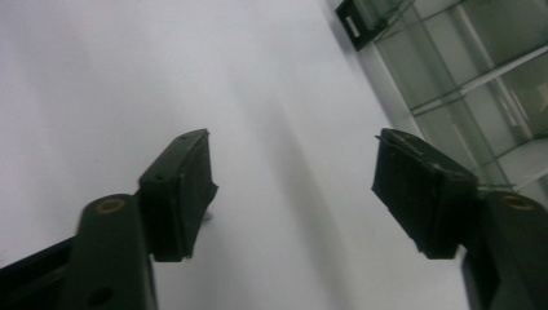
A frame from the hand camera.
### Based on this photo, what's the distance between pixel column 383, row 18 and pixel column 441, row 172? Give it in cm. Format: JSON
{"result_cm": 9.7}

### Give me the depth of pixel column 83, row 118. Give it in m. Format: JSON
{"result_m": 0.153}

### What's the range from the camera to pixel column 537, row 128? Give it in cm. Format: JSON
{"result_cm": 17.1}

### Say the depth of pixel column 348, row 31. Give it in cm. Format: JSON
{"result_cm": 15.8}

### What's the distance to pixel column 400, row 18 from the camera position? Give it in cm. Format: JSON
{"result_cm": 13.3}

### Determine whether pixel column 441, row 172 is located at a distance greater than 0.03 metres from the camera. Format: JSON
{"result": true}

